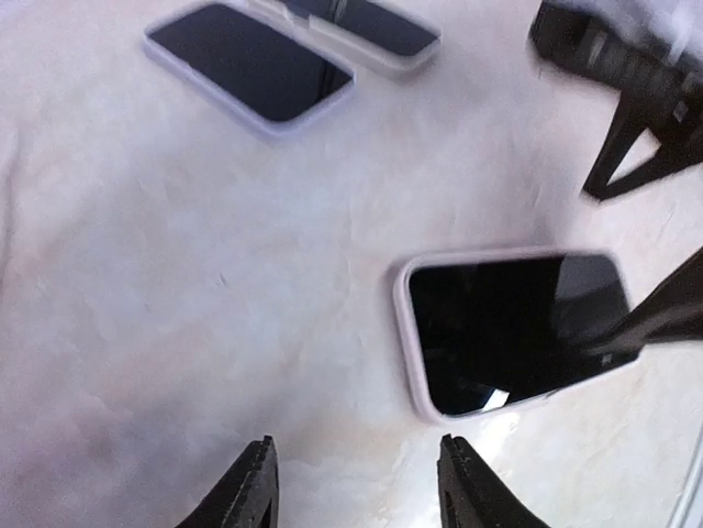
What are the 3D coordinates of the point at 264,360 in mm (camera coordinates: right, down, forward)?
(-37, 39, 155)

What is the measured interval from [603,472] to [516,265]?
4.95 inches

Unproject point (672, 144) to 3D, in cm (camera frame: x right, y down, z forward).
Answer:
(14.0, -5.2, 12.3)

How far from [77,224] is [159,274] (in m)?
0.057

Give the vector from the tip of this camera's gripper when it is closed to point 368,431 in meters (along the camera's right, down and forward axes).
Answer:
(0.005, 0.018, 0.056)

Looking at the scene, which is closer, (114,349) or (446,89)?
(114,349)

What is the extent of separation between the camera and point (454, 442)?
0.281ft

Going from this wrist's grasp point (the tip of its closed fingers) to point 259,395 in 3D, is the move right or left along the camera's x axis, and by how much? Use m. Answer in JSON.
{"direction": "left", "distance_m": 0.039}

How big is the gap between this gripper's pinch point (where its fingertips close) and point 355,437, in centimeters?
5.8

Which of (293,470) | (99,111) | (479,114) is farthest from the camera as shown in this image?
(479,114)

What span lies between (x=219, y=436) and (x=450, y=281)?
124mm

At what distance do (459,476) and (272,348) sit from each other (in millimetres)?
102

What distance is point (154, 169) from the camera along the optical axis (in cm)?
18.1

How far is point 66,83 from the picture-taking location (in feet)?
0.640

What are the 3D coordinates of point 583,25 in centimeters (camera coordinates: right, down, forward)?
(7.0, -7.3, 8.8)

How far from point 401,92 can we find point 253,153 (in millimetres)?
108

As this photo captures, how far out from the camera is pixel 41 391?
4.99 inches

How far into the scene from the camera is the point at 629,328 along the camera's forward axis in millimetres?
145

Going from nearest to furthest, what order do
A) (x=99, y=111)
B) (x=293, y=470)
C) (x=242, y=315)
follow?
(x=293, y=470), (x=242, y=315), (x=99, y=111)

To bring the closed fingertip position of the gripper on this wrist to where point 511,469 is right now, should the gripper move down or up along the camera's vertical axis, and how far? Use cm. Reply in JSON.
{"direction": "down", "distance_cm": 4.4}

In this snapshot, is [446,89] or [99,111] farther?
[446,89]

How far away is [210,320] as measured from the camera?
0.157 metres

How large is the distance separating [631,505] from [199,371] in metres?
0.240

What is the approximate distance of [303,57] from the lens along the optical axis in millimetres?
218

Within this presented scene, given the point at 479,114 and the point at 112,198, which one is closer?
the point at 112,198

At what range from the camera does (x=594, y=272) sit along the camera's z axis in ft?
0.654

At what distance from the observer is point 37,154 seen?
171 mm
